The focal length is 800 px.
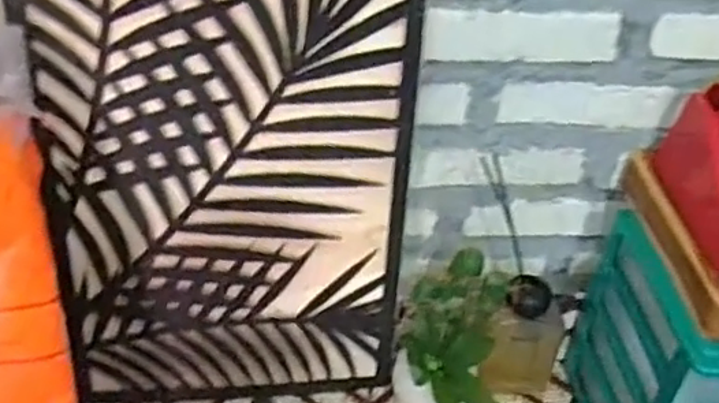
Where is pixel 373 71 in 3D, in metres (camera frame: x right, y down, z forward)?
(0.011, -0.101, 0.625)

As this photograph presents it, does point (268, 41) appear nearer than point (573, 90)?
Yes

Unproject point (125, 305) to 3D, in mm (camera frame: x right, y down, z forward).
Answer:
(-206, 92, 711)

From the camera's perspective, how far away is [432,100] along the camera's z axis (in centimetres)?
67.1

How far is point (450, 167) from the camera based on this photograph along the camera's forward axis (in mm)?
720

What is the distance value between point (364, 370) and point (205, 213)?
0.24 m

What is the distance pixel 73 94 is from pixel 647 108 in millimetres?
473

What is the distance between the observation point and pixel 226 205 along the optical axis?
67.2cm

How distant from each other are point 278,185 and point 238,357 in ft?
0.61

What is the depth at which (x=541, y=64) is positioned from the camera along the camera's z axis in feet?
2.18

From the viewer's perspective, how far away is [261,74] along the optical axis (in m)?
0.61

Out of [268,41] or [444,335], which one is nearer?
[268,41]

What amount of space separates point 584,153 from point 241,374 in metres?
0.38

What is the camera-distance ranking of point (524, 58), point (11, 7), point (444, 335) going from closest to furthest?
point (11, 7) → point (524, 58) → point (444, 335)

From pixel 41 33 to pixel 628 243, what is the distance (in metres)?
0.50

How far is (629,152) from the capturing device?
72.1 cm

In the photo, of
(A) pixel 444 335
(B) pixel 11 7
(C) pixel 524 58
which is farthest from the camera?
(A) pixel 444 335

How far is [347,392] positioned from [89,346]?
24.6 centimetres

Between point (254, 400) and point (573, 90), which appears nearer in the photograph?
point (573, 90)

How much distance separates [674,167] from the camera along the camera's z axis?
0.68m

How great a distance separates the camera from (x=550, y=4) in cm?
63.3

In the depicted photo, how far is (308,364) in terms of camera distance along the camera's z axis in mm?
773

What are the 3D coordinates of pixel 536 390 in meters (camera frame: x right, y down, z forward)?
(0.179, 0.191, 0.801)
